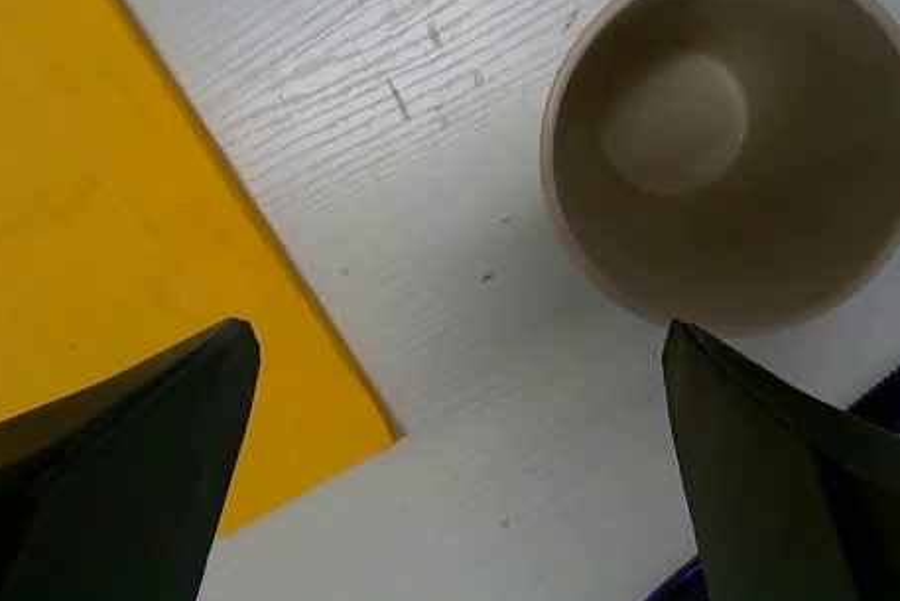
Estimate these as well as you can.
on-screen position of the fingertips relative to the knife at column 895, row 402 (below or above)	Above
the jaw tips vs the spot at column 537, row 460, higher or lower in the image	Higher
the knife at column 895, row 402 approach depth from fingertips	4.9cm
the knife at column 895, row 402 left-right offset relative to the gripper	Right 14.8cm
